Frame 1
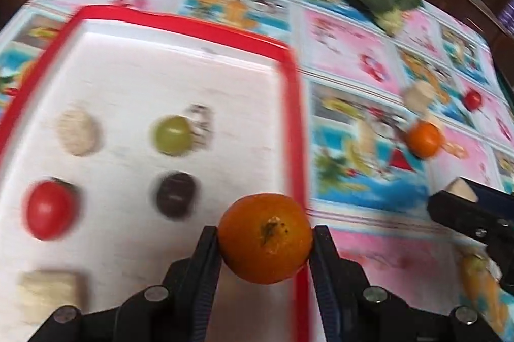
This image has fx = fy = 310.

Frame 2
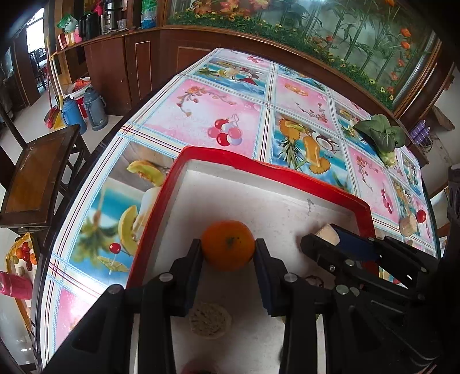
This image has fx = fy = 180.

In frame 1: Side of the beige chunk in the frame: left.
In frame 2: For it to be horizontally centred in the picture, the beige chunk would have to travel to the left.
